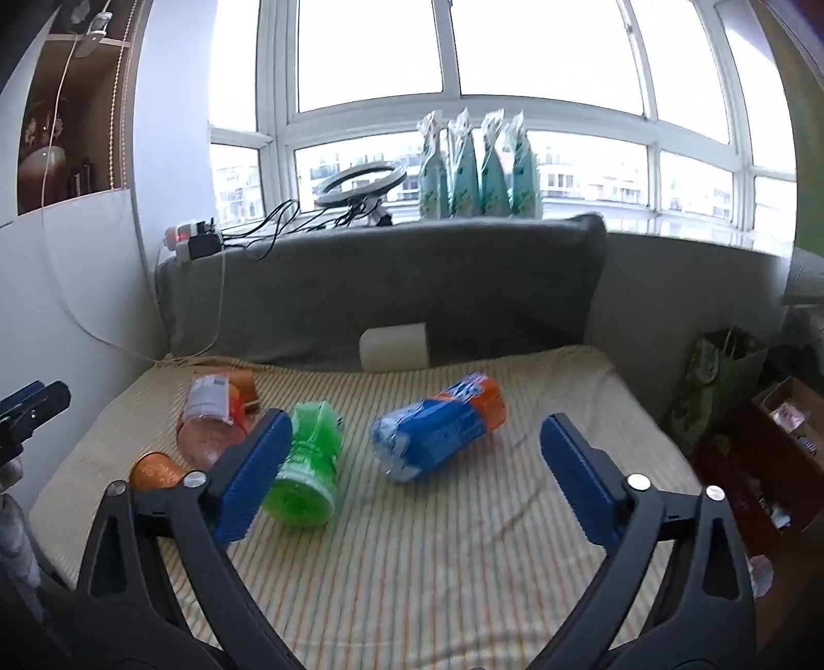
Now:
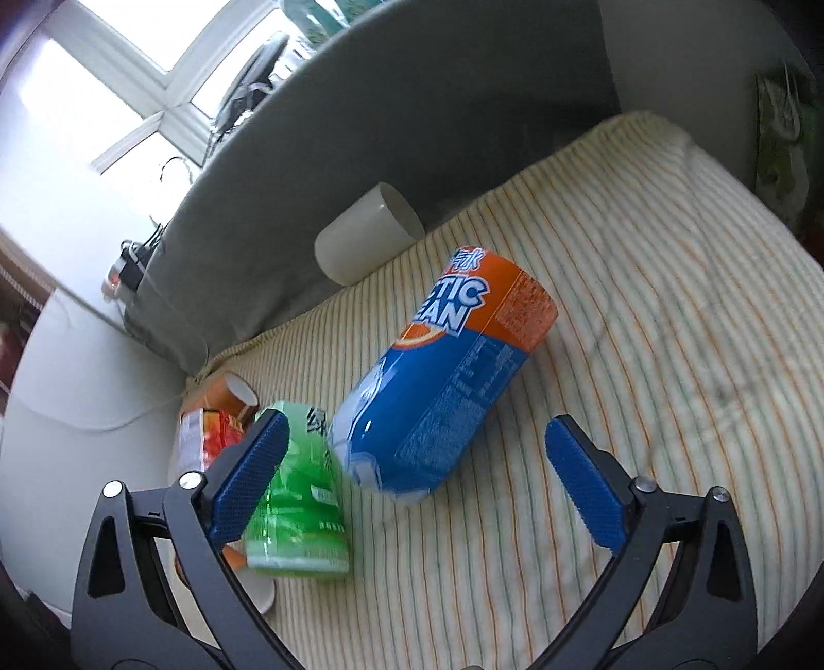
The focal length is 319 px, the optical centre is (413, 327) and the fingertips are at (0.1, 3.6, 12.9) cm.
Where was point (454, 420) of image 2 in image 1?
[449, 439]
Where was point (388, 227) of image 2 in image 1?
[418, 349]
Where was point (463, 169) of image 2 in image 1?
[471, 341]
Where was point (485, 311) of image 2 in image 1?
[478, 399]
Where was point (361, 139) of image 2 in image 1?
[427, 289]
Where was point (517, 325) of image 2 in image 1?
[489, 413]
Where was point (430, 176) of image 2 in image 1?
[449, 333]
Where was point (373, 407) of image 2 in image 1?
[417, 415]
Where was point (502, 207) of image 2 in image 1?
[488, 370]
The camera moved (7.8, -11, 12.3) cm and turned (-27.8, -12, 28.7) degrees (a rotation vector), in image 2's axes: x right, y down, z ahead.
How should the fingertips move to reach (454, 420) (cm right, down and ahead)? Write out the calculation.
Same point in image 1: (449, 439)
Lens distortion: small
Without the rotation = (449, 439) rotated by (27.8, 12, -28.7) degrees = (528, 238)
Parallax in y = 238 − 420 = -182 px
Pixels from centre = 238 − 327 = -89 px
Depth = (focal length × move down − pixels from centre × move ahead) / parallax = (319 × (-11) − (-89) × 12.3) / (-182) = (-3509 − (-1094.7)) / (-182) = -2414.3 / (-182) = 13.3 cm
Right of the camera ≈ 1.8 cm
Down from the camera ≈ 4.0 cm
Offset = (right, down, depth) − fingertips = (1.8, 4.0, 13.3) − (0.1, 3.6, 12.9) = (1.7, 0.4, 0.4) cm
Between the fingers? yes
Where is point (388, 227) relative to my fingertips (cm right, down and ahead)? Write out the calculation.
Same point in image 1: (418, 349)
Lens distortion: small
Without the rotation = (418, 349) rotated by (27.8, 12, -28.7) degrees = (457, 167)
Parallax in x = 457 − 388 = 69 px
Pixels from centre = 457 − 413 = 44 px
Depth = (focal length × move right − pixels from centre × move ahead) / parallax = (319 × 7.8 − 44 × 12.3) / 69 = (2488.2 − 541.2) / 69 = 1947 / 69 = 28.2 cm
Right of the camera ≈ -2.3 cm
Down from the camera ≈ -9.3 cm
Offset = (right, down, depth) − fingertips = (-2.3, -9.3, 28.2) − (0.1, 3.6, 12.9) = (-2.4, -12.9, 15.3) cm
Between the fingers? no
